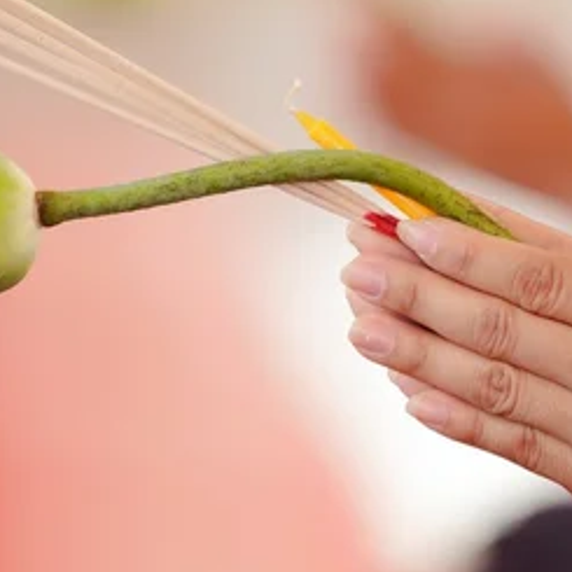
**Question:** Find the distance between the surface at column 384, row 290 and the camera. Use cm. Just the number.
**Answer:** 78.7

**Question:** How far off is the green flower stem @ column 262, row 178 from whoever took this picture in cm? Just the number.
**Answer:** 76.2

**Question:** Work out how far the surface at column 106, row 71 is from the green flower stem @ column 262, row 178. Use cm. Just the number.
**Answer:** 6.5

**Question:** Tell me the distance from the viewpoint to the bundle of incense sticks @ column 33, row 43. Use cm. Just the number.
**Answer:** 77.0

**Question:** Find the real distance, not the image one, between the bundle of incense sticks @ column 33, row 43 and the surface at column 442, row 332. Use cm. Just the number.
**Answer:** 16.5

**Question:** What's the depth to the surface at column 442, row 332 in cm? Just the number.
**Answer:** 79.0

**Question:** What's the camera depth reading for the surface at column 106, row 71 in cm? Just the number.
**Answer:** 77.7

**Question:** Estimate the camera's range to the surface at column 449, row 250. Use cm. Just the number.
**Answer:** 78.1

